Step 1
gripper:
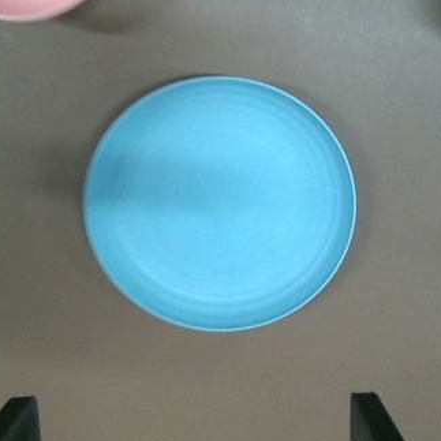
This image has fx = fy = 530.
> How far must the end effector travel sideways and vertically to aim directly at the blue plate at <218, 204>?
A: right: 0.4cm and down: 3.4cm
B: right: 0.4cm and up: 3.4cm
B: right: 0.4cm and up: 3.4cm
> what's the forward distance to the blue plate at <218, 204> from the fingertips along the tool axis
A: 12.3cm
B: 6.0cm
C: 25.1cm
C: 25.1cm
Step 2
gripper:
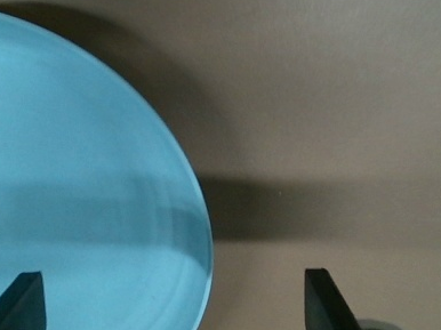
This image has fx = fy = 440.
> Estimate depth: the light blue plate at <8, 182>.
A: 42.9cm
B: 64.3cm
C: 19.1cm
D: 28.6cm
C: 19.1cm
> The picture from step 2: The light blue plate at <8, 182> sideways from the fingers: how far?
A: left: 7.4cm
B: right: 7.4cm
A: left: 7.4cm
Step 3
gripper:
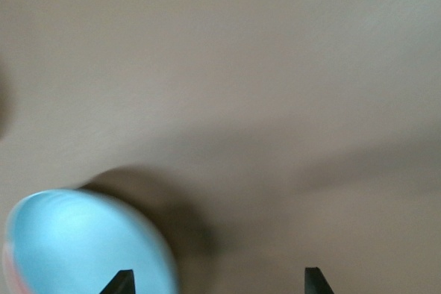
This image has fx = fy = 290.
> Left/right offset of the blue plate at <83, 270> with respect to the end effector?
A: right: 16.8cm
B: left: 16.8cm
B: left: 16.8cm
